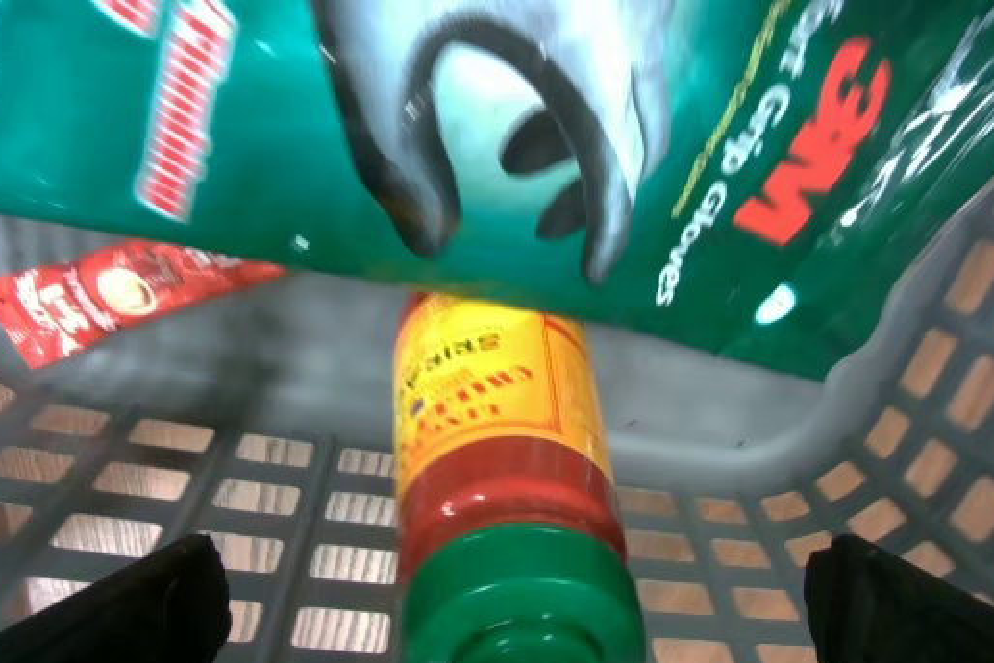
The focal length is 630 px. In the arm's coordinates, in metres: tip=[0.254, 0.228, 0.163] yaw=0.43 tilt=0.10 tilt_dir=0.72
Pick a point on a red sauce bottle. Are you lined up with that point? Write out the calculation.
Red sauce bottle: at (500, 435)
Where the gripper would land: (520, 566)
Error right in the picture ≈ -0.001 m
Error up in the picture ≈ 0.006 m
Picture right, in the arm's axes = (cos(yaw), sin(yaw)) = (cos(0.43), sin(0.43)) = (0.909, 0.417)
Picture up, in the arm's axes = (-sin(yaw), cos(yaw)) = (-0.417, 0.909)
Move = error right × picture right + error up × picture up = -0.001 × (0.909, 0.417) + 0.006 × (-0.417, 0.909) = (-0.003, 0.005) m
Goal = tip + move = (0.254, 0.228) + (-0.003, 0.005) = (0.251, 0.233) m
Distance to move = √((-0.003)² + 0.005²) = 0.006 m
Lined up (within 0.02 m)? 0.006 < 0.02, so yes
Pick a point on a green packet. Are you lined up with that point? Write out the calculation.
Green packet: at (681, 170)
Where the gripper would land: (520, 566)
Error right in the picture ≈ 0.049 m
Error up in the picture ≈ 0.046 m
Picture right, in the arm's axes = (cos(yaw), sin(yaw)) = (cos(0.43), sin(0.43)) = (0.909, 0.417)
Picture up, in the arm's axes = (-sin(yaw), cos(yaw)) = (-0.417, 0.909)
Move = error right × picture right + error up × picture up = 0.049 × (0.909, 0.417) + 0.046 × (-0.417, 0.909) = (0.025, 0.062) m
Goal = tip + move = (0.254, 0.228) + (0.025, 0.062) = (0.279, 0.290) m
Distance to move = √(0.025² + 0.062²) = 0.067 m
Lined up (within 0.02 m)? 0.067 ≥ 0.02, so no
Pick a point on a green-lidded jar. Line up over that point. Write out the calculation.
Green-lidded jar: at (521, 606)
Where the gripper would land: (520, 566)
Error right in the picture ≈ 0.000 m
Error up in the picture ≈ -0.004 m
Picture right, in the arm's axes = (cos(yaw), sin(yaw)) = (cos(0.43), sin(0.43)) = (0.909, 0.417)
Picture up, in the arm's axes = (-sin(yaw), cos(yaw)) = (-0.417, 0.909)
Move = error right × picture right + error up × picture up = 0.000 × (0.909, 0.417) + (-0.004) × (-0.417, 0.909) = (0.002, -0.004) m
Goal = tip + move = (0.254, 0.228) + (0.002, -0.004) = (0.256, 0.224) m
Distance to move = √(0.002² + (-0.004)²) = 0.004 m
Lined up before moving (within 0.02 m)? 0.004 < 0.02, so yes
